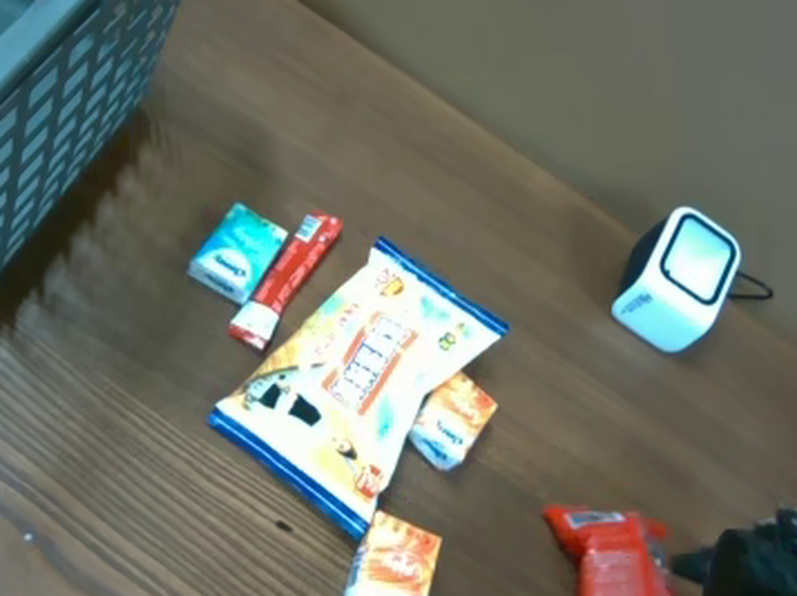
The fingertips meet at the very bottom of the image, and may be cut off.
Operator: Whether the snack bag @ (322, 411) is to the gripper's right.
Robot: no
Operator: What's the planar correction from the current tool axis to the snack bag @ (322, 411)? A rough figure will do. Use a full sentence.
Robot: The in-plane displacement from the gripper axis to the snack bag @ (322, 411) amounts to 2cm left and 23cm down.
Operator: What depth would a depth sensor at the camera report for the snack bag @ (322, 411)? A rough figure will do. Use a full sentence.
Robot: From where the picture was taken, the snack bag @ (322, 411) is about 54cm away.
